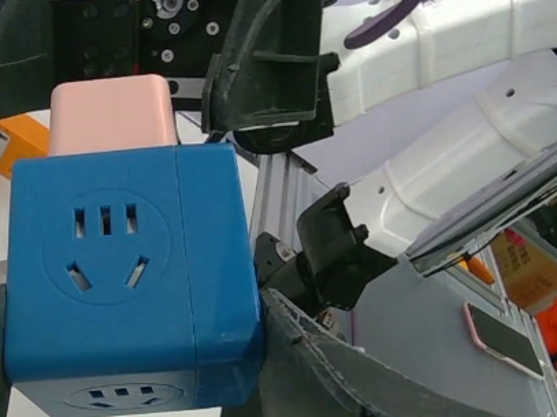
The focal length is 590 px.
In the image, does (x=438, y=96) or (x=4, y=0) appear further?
(x=438, y=96)

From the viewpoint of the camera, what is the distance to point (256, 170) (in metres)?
0.806

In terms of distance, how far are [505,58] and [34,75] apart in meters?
0.295

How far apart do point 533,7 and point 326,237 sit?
0.246m

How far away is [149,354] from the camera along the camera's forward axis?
0.406 feet

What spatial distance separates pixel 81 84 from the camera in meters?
0.185

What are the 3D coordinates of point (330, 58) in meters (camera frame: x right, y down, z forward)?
(0.029, -0.088, 0.365)

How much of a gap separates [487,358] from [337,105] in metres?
0.632

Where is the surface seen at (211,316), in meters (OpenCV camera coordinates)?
(-0.015, 0.024, 0.129)

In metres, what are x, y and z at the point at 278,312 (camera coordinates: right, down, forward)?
(0.000, 0.022, 0.125)

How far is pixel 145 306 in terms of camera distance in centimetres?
12.8

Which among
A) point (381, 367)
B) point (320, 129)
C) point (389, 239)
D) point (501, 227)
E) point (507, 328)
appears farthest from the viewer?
point (507, 328)

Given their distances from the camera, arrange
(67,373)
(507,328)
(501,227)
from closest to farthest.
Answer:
(67,373) < (501,227) < (507,328)

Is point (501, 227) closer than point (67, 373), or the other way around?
point (67, 373)

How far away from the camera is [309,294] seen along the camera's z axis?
1.919 feet

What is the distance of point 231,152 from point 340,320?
58.1cm

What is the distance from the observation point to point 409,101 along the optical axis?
825 millimetres

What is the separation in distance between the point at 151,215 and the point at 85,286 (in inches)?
0.90

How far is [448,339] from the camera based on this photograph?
85.9 cm

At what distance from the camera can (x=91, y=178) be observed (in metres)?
0.141

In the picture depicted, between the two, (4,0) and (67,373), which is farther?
(4,0)

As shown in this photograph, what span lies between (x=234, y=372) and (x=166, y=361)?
0.058 ft

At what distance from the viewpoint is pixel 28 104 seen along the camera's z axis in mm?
233
